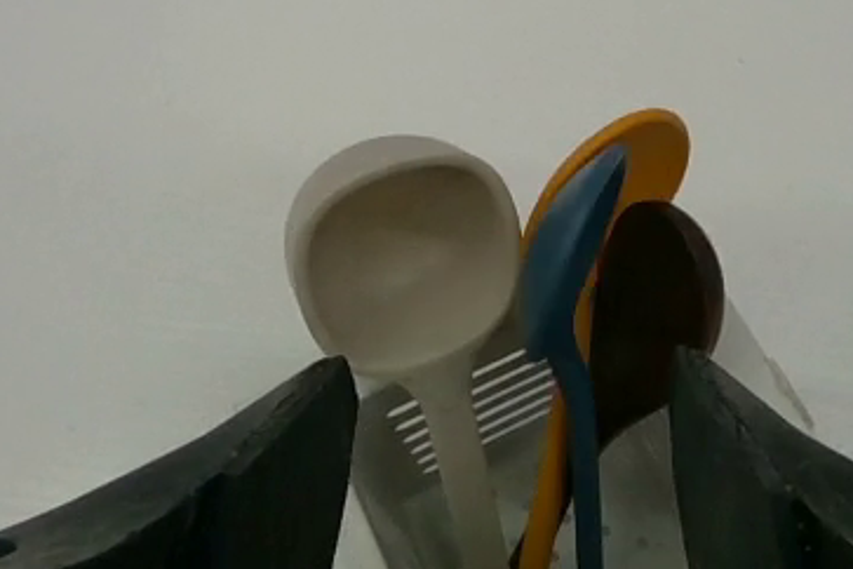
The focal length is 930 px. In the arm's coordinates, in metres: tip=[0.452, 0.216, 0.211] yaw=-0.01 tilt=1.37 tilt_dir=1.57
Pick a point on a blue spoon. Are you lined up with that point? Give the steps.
Blue spoon: pixel (572, 231)
Going straight down, the gripper lands at: (530, 485)
Error right in the picture ≈ 0.011 m
Error up in the picture ≈ 0.029 m
Picture right, in the arm's axes = (cos(yaw), sin(yaw)) = (cos(-0.01), sin(-0.01)) = (1.000, -0.010)
Picture up, in the arm's axes = (-sin(yaw), cos(yaw)) = (0.010, 1.000)
Move = error right × picture right + error up × picture up = 0.011 × (1.000, -0.010) + 0.029 × (0.010, 1.000) = (0.011, 0.029) m
Target = tip + move = (0.452, 0.216) + (0.011, 0.029) = (0.463, 0.245) m
Length of the move = √(0.011² + 0.029²) = 0.031 m
Lined up (within 0.02 m)? 0.031 ≥ 0.02, so no
